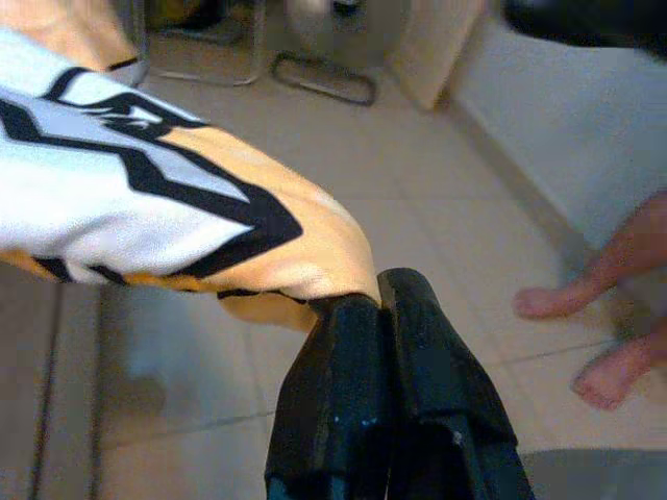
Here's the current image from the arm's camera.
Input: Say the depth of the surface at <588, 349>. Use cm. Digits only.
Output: 102.0
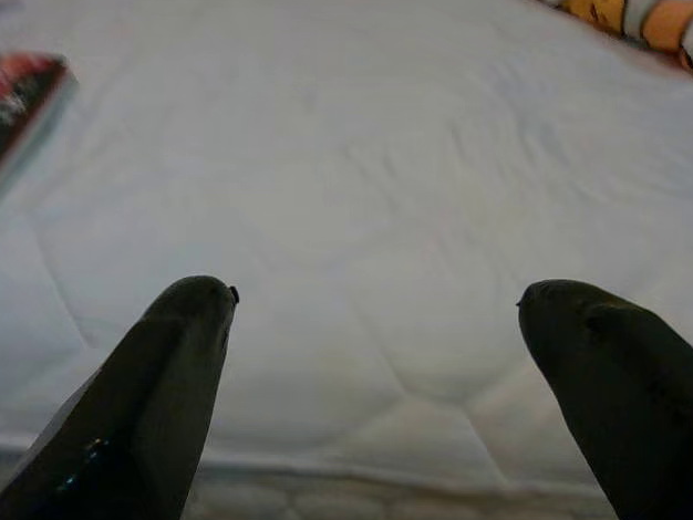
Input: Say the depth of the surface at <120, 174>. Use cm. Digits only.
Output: 33.0
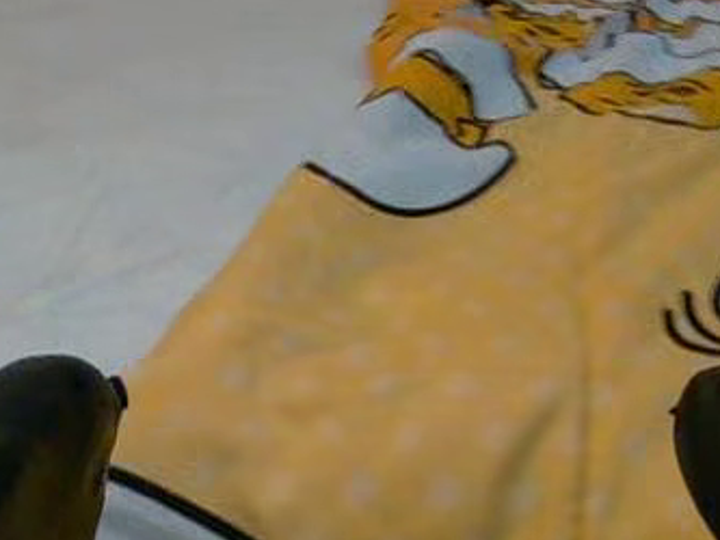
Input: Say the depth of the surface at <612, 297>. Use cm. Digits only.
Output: 38.3
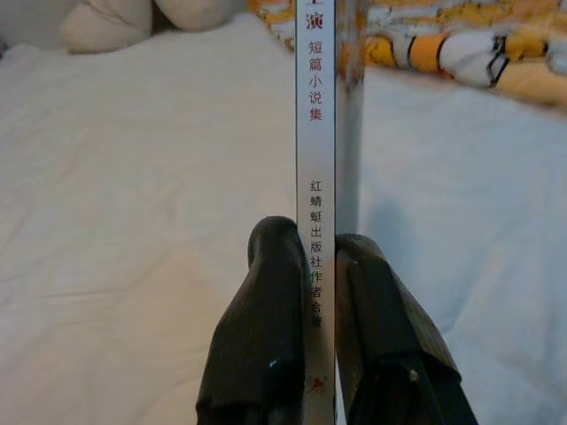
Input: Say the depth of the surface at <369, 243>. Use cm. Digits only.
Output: 8.7
